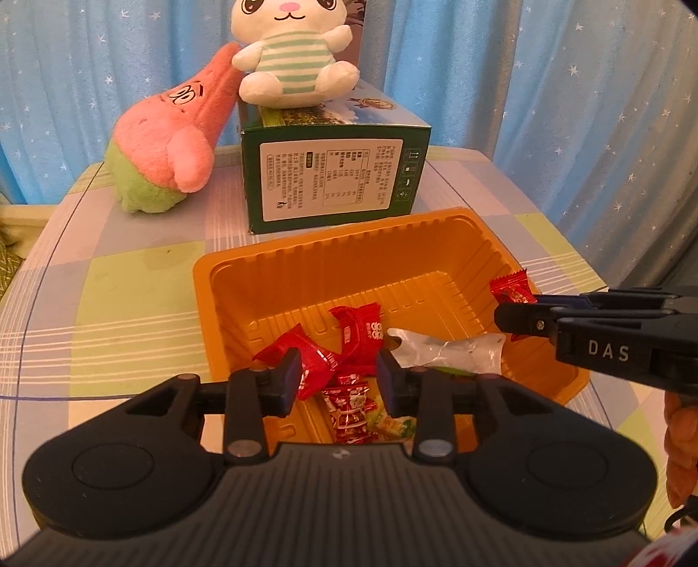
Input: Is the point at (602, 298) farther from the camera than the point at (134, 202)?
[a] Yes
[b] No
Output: b
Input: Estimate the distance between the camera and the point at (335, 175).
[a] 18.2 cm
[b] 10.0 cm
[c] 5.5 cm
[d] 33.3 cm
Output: d
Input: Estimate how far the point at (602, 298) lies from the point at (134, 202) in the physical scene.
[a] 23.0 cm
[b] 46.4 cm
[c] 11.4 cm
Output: b
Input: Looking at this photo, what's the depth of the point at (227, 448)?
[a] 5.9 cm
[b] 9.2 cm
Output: a
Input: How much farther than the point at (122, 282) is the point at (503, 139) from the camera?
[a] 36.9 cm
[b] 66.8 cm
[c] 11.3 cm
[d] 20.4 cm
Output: a
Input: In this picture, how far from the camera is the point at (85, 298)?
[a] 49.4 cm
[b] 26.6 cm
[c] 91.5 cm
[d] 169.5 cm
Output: b
